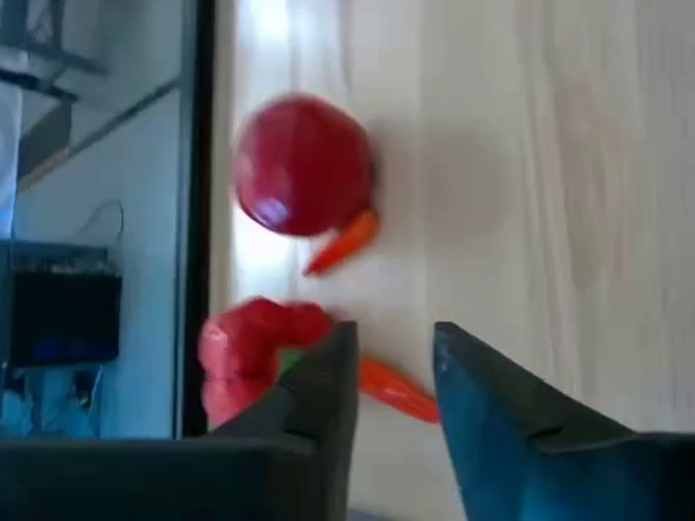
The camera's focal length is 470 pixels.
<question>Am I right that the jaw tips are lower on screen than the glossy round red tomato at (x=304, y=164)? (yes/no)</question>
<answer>Yes.</answer>
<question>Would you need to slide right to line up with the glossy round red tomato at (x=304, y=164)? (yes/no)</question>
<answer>no</answer>
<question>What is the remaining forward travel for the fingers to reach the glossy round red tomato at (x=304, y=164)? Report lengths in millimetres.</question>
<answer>I'd say 108 millimetres.</answer>
